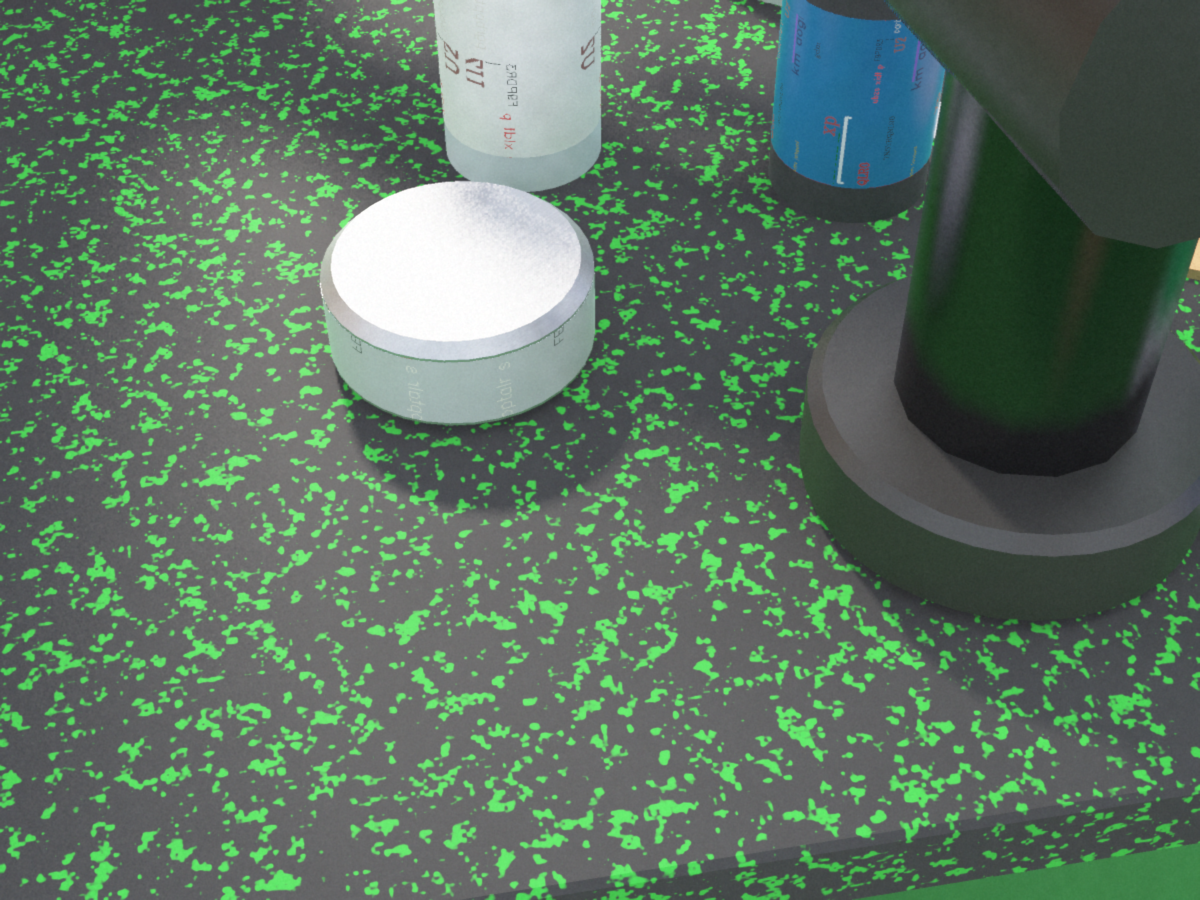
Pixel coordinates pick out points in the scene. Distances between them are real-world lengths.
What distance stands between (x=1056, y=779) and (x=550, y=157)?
0.281 meters

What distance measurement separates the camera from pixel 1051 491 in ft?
1.466

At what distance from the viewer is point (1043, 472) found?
45.0 cm

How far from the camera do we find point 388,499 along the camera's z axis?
493mm

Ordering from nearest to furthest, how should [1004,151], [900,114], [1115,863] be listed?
[1004,151] < [900,114] < [1115,863]

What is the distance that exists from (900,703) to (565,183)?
0.244 meters

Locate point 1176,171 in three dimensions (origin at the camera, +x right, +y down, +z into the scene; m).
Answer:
(0.124, -0.060, 0.359)

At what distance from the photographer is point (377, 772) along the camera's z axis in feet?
1.402

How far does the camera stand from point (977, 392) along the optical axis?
43.7 cm

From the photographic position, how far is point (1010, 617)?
45.6cm

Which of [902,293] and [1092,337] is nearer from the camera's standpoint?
[1092,337]

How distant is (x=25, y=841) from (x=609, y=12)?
40.8cm

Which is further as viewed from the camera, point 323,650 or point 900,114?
point 900,114

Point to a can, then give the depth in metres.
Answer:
(459,302), 0.501 metres

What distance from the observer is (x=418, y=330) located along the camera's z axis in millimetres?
492

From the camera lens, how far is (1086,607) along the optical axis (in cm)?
45.4

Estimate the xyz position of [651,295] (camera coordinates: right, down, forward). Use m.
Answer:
(0.017, -0.051, 0.557)

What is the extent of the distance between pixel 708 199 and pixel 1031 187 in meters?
0.215
